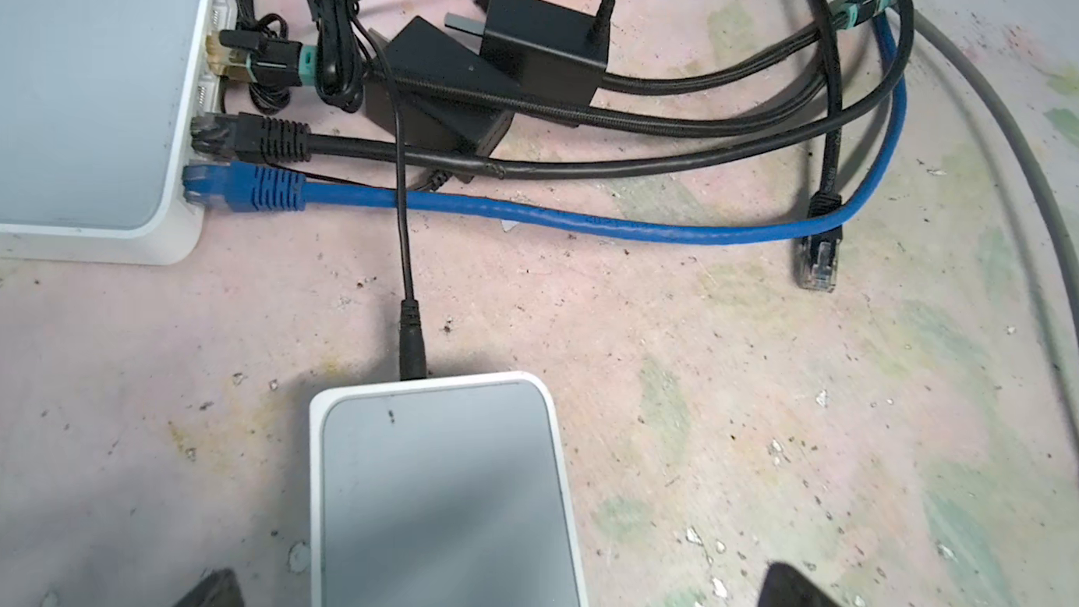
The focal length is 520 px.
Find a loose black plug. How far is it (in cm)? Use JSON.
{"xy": [821, 262], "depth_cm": 21.9}
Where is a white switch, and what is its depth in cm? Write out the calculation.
Location: (442, 530)
Edges: (310, 543), (576, 540)
Apparent size = √((576 - 310)² + (543 - 540)²) = 266 px
Real size ≈ 7.0 cm
Distance from the camera = focal length · real size / apparent size = 520 · 7.0 / 266 = 13.7 cm
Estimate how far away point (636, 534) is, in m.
0.17
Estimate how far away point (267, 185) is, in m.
0.16
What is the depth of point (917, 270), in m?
0.24
